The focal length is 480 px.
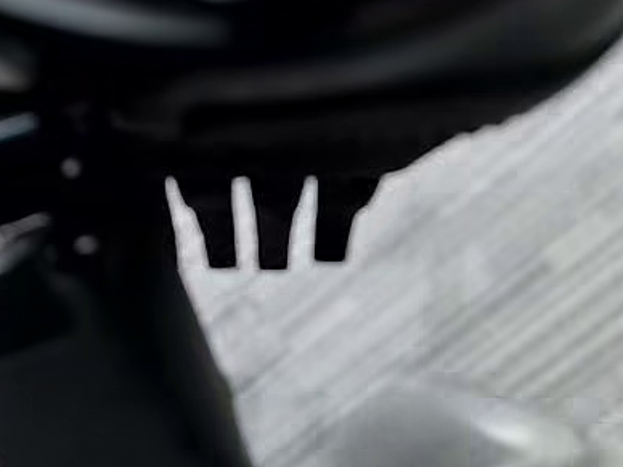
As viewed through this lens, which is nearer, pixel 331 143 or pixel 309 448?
pixel 331 143

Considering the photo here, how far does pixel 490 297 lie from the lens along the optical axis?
0.63 m

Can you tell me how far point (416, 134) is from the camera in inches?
2.64

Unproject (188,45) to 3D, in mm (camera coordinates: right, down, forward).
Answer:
(-12, -18, 49)

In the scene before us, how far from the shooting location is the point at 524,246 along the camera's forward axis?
0.64m

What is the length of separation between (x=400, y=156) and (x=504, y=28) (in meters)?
0.02

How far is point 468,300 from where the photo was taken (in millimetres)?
633

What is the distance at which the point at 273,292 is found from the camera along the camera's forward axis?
2.363 ft

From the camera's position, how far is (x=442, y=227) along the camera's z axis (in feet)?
2.21

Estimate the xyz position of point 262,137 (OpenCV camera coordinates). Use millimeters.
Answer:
(-6, -12, 62)

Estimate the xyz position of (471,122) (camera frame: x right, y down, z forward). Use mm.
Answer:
(21, -14, 68)

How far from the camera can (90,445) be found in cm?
5.4

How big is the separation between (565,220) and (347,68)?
65.4 centimetres

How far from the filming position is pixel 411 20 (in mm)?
54

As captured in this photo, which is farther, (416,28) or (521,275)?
(521,275)

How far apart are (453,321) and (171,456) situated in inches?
24.10

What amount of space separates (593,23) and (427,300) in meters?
0.61

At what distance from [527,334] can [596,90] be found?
1.057 feet

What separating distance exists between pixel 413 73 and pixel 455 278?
24.38 inches

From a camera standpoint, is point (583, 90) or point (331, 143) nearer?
point (331, 143)

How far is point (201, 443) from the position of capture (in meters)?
0.06
